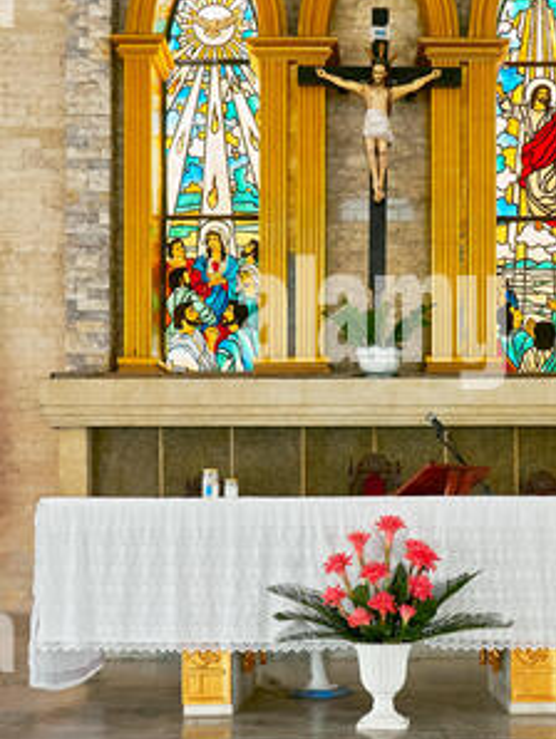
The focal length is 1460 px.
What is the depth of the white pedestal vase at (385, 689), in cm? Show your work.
Edge pixels: (383, 644), (383, 734)
Real size ≈ 40.5 cm
Size in the image = 734 - 644 = 90 px
Distance = focal length × real size / size in the image = 1460 × 40.5 / 90 = 657.0 cm
